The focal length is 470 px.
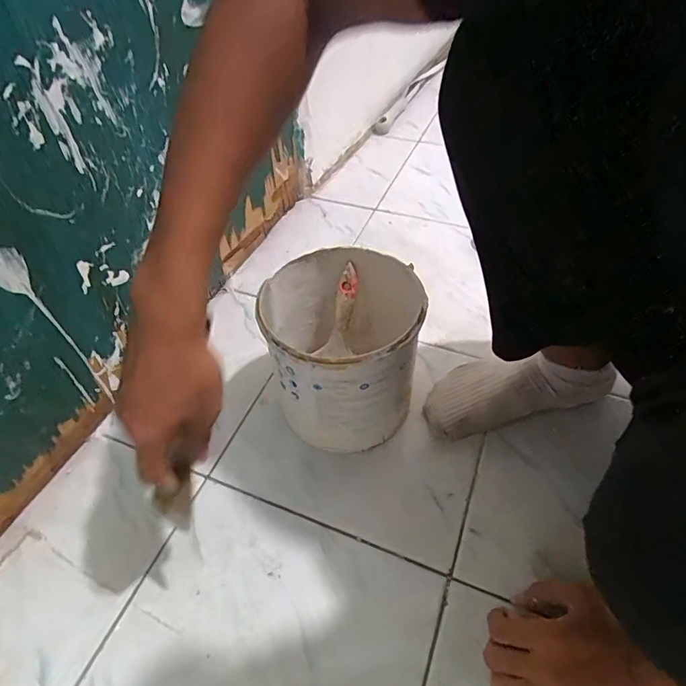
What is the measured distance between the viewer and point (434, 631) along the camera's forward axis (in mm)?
455

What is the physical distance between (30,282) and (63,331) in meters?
0.072

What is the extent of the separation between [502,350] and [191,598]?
417mm

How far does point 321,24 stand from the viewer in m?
0.308

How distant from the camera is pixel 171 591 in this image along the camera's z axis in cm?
48.2

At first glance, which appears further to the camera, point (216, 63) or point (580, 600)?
point (580, 600)

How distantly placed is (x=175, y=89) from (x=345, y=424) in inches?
17.43

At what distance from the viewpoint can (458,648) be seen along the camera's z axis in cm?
44.4

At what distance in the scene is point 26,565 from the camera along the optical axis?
50.3 centimetres

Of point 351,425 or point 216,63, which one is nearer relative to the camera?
point 216,63

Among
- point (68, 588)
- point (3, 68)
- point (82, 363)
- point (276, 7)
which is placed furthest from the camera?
point (82, 363)

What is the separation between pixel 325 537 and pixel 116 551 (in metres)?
0.225

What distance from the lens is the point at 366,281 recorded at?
563 millimetres

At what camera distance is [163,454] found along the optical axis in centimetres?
35.0

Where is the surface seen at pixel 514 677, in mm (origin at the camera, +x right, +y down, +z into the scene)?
(148, 288, 400)

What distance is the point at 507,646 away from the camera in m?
0.415

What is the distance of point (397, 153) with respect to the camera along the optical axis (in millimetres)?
1062

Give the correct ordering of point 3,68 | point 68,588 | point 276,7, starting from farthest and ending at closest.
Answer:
1. point 68,588
2. point 3,68
3. point 276,7

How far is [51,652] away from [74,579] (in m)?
0.064

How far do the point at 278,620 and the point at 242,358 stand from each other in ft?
1.129

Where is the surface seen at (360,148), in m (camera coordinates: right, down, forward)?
(0.040, -0.448, 1.073)

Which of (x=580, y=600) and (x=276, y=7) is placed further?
(x=580, y=600)

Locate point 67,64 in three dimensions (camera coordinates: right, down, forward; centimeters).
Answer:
(-25.2, -25.5, 42.5)
